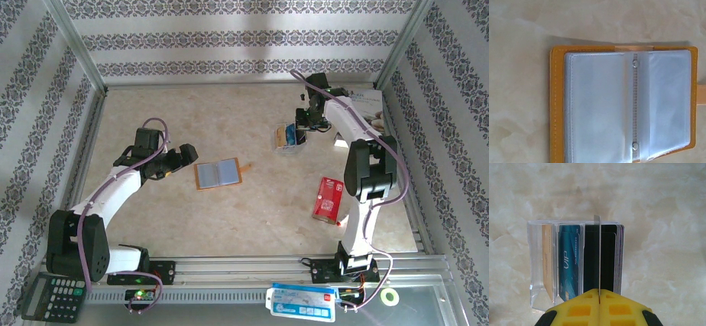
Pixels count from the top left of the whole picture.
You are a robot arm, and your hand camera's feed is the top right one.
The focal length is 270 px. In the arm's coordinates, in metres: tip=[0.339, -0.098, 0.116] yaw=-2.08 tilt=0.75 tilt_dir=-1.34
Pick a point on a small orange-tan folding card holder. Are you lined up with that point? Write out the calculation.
Small orange-tan folding card holder: pixel (625, 116)
Going straight down, the gripper lands at: (512, 108)
Offset right in the image: about 0.088 m
Offset up in the image: about -0.014 m
Image right, in the arm's axes = (cos(yaw), sin(yaw)) = (cos(-2.08), sin(-2.08)) = (-0.487, -0.873)
Image up, in the arm's axes = (-sin(yaw), cos(yaw)) = (0.873, -0.487)
Move = offset right * image right + offset up * image up = 0.088 * (-0.487, -0.873) + (-0.014) * (0.873, -0.487) = (-0.055, -0.070) m
Target = tip + move = (0.339, -0.098) + (-0.055, -0.070) = (0.284, -0.168) m
Distance to move = sqrt((-0.055)^2 + (-0.070)^2) = 0.089 m
Lined up (within 0.02 m)? 0.089 >= 0.02, so no
